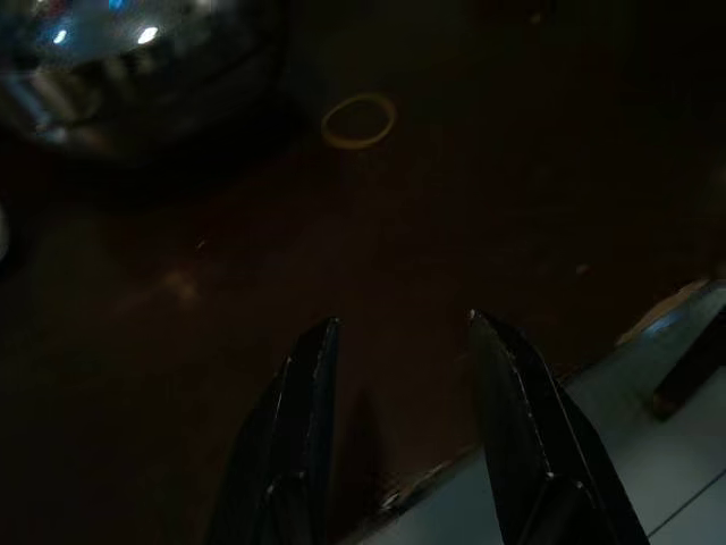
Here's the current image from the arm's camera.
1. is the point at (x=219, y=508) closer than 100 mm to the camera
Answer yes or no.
yes
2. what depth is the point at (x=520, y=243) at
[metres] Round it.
0.18 m
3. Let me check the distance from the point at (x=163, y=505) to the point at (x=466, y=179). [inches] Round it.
7 in
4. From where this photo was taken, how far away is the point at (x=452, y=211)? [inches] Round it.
8 in
